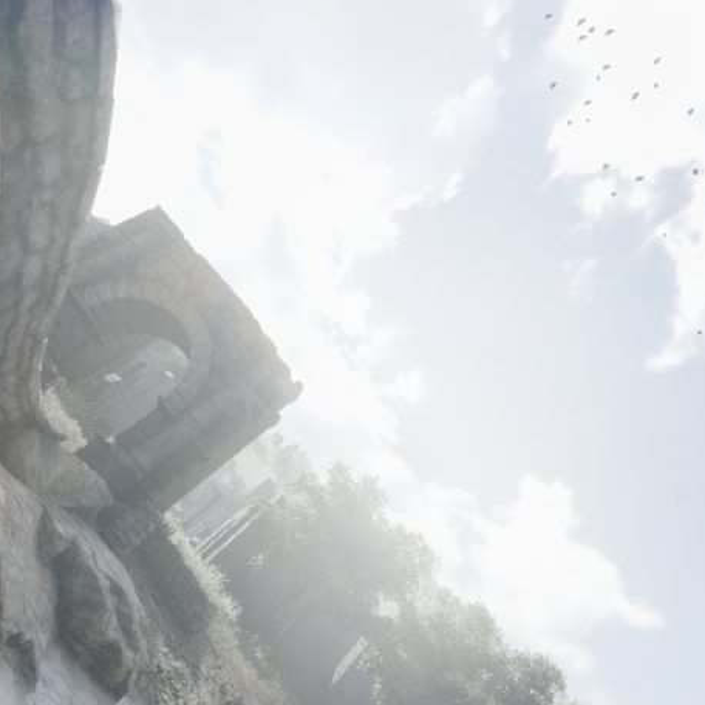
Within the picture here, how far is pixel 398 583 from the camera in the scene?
23065 mm

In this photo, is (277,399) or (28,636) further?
(277,399)

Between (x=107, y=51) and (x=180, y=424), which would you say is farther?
(x=180, y=424)

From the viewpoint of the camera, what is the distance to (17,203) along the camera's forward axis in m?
4.22

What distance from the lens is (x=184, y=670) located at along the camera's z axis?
36.8ft

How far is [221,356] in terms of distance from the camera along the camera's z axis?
15.4 m

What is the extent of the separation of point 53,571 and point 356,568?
1542cm

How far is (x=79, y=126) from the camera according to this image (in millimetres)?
3962

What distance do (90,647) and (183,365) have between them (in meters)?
49.3

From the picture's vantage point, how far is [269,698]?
1559 cm

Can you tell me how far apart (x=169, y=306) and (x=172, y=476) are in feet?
16.7

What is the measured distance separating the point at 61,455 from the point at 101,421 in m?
17.1

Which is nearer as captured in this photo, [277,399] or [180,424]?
[180,424]

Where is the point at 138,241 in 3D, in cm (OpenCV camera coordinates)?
(-664, -345, 1581)

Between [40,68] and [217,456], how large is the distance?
10244mm

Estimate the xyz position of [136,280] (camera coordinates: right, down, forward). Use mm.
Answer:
(-6598, -2217, 15623)

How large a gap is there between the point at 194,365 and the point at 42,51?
1227 centimetres

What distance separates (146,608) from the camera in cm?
1185

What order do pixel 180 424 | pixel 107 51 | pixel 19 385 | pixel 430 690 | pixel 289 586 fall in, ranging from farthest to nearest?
pixel 289 586, pixel 430 690, pixel 180 424, pixel 19 385, pixel 107 51

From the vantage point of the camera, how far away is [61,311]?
48.4ft

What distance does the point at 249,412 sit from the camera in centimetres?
1318

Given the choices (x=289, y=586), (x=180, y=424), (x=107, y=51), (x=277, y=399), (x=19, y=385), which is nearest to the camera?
(x=107, y=51)

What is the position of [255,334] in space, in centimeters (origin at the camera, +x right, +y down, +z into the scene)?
(-304, -57, 1595)
